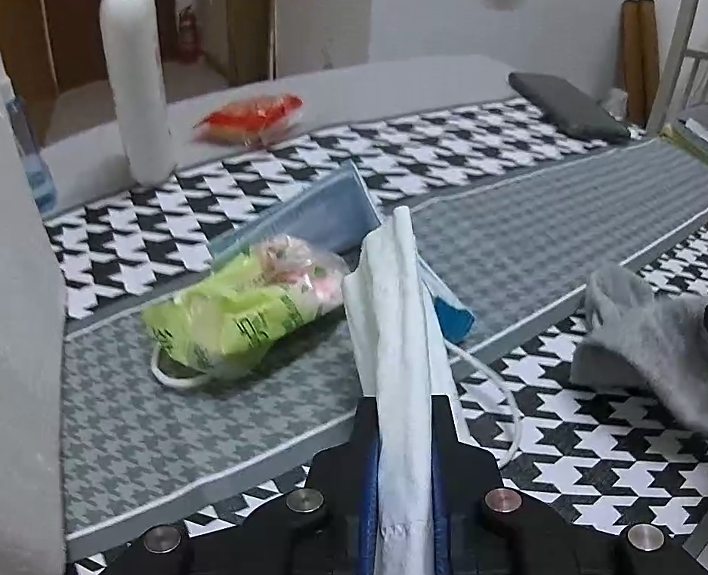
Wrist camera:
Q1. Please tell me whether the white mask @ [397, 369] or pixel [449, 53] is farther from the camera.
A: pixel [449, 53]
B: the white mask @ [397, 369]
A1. A

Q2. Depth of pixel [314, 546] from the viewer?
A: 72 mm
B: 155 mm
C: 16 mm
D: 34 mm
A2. A

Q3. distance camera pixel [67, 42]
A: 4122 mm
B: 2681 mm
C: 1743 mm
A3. B

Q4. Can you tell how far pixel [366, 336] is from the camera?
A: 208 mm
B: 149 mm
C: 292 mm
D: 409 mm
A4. B

